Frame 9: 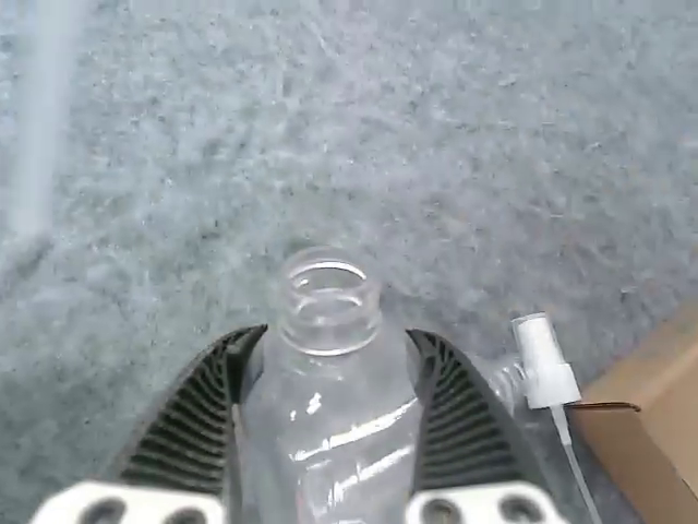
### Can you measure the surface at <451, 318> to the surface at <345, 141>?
approx 10.8 cm

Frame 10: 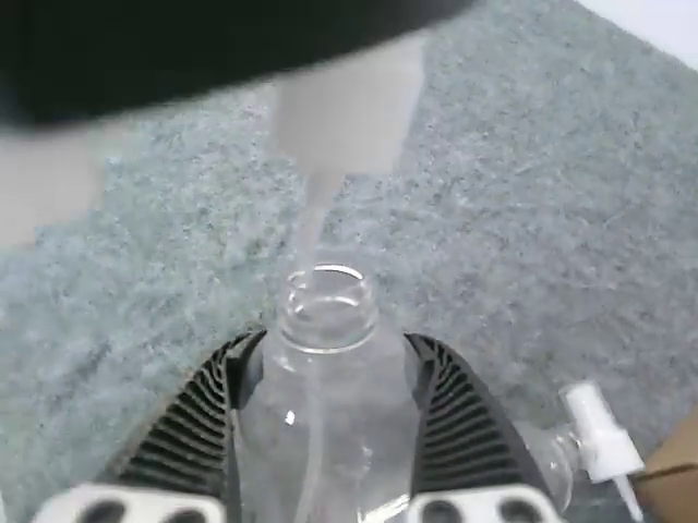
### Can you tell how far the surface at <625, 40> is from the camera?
39.3 cm or so.

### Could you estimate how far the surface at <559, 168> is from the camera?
I'd say 32.2 cm.

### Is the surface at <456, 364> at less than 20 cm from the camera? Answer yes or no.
Yes

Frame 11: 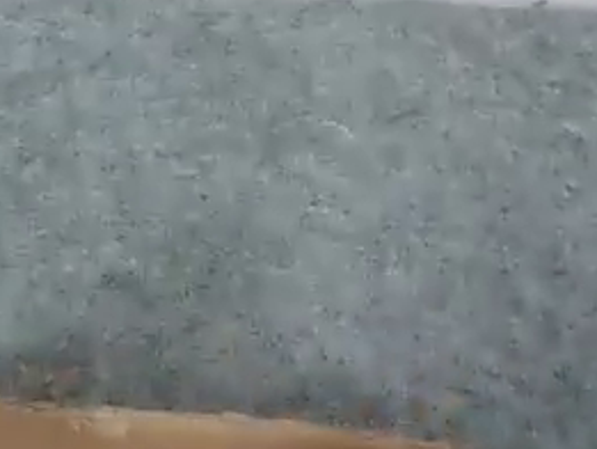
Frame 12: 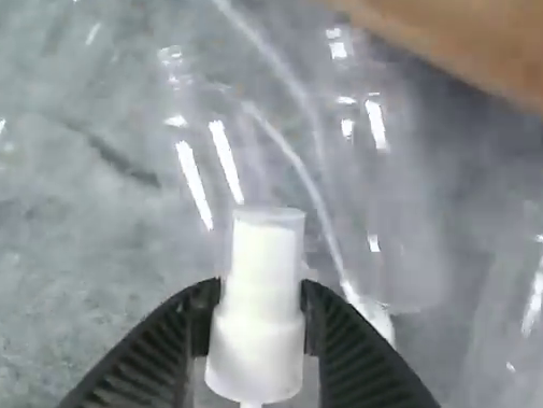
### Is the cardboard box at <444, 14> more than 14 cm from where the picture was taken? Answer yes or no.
Yes

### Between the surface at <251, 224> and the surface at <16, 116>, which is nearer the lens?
The surface at <251, 224>.

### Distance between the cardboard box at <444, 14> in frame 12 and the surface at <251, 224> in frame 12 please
It's about 13.2 cm.

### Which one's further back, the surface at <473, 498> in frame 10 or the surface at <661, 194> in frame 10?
It would be the surface at <661, 194> in frame 10.

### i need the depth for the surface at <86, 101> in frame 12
It's about 20.7 cm away.

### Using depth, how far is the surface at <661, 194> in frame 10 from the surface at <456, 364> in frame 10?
Best guess: 27.4 cm.

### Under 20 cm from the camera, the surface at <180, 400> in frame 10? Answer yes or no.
Yes

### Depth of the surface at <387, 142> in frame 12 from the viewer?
Roughly 20.7 cm from the viewpoint.

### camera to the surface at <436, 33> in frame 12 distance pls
Roughly 19.5 cm from the viewpoint.

